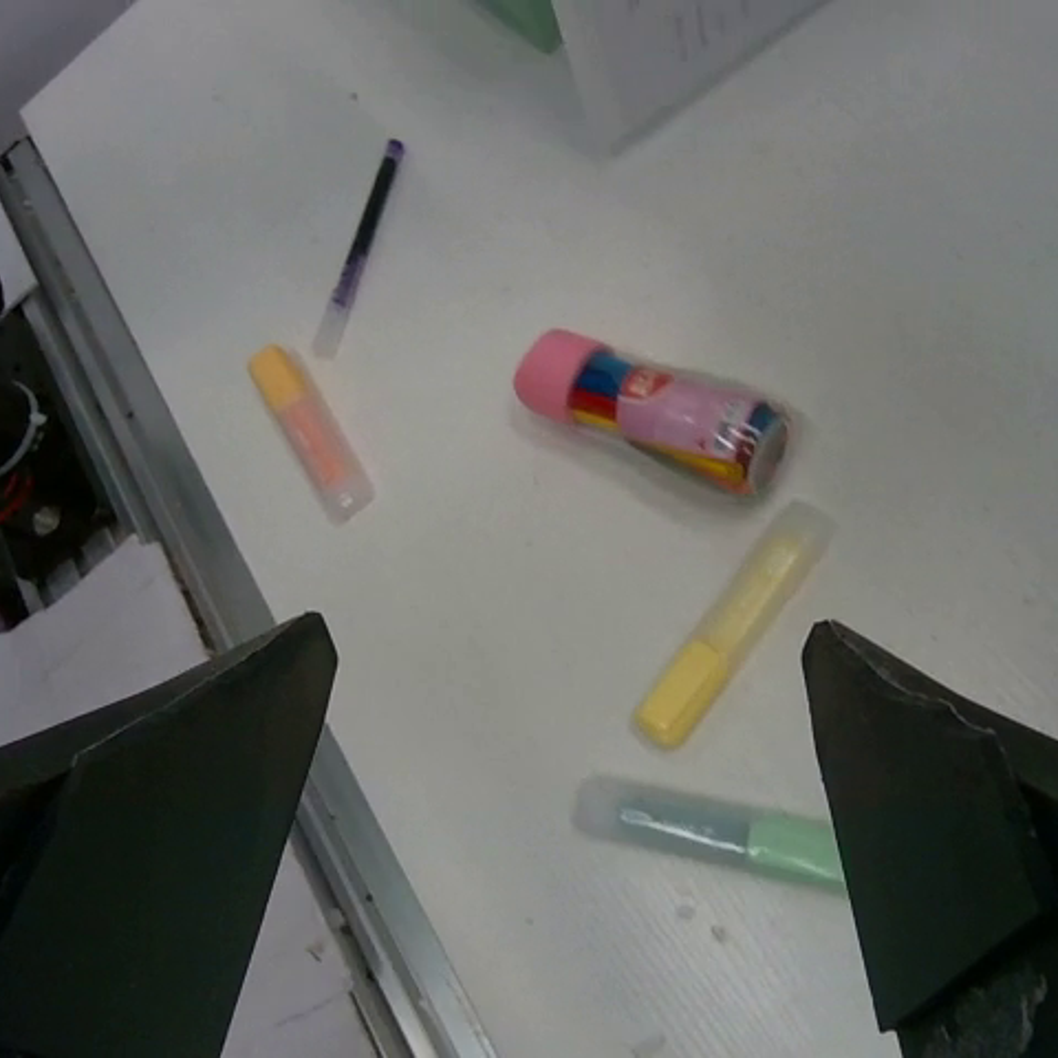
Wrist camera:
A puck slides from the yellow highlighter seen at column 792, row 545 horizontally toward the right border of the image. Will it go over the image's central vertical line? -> no
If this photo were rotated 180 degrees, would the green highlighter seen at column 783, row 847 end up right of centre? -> no
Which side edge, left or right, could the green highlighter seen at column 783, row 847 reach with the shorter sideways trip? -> right
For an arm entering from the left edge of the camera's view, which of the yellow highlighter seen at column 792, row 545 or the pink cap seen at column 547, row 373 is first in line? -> the pink cap
